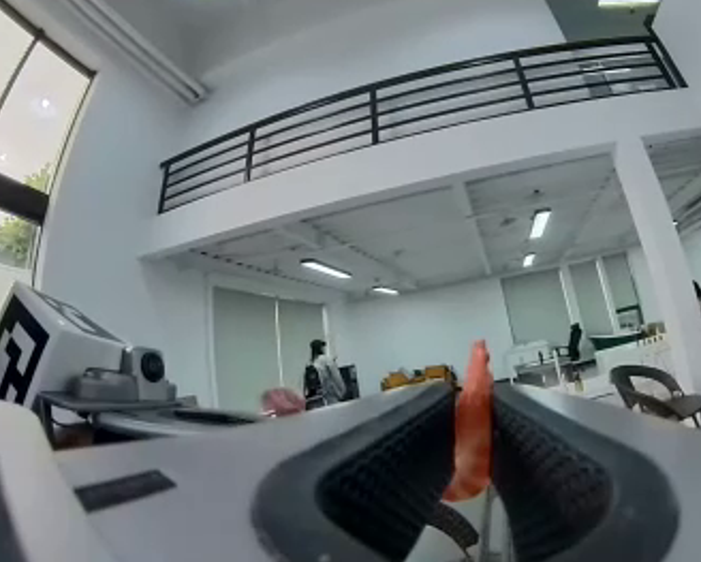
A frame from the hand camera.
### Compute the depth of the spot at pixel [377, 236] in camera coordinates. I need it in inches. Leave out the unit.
159.5

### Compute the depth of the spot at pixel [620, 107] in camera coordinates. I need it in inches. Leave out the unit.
67.0

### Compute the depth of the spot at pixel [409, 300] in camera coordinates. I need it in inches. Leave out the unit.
273.9

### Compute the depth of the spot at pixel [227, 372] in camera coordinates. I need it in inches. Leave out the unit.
189.0

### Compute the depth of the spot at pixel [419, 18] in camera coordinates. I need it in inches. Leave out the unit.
111.9

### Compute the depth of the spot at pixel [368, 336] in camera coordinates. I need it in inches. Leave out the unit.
286.7

